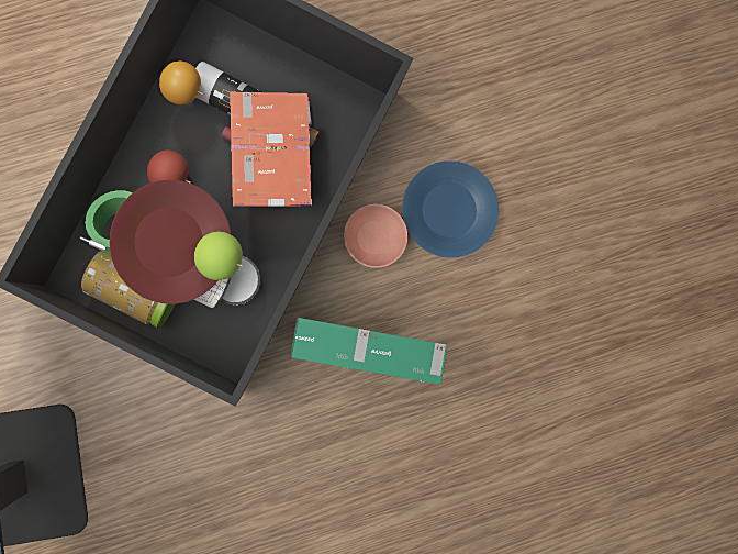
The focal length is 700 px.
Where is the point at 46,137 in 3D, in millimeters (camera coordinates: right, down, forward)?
(-561, -242, 1186)

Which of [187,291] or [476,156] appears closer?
[187,291]

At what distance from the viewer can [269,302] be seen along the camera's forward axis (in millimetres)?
1211

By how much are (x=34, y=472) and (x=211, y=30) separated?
82.0 cm

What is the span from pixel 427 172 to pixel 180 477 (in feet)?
2.240

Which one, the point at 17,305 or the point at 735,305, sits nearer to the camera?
the point at 17,305

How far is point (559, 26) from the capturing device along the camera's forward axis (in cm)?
130.1

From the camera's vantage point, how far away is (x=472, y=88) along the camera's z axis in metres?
1.276

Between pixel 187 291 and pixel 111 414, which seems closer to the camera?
pixel 187 291

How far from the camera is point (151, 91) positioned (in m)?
1.208

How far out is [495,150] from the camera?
127.5 cm

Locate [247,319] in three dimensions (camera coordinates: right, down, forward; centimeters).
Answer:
(-21.1, 7.4, 120.5)

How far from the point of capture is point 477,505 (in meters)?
1.235

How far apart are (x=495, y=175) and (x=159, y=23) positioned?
62.9 cm

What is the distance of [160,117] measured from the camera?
1207 mm

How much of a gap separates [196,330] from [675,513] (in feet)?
2.982

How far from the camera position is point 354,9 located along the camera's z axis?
4.134 ft
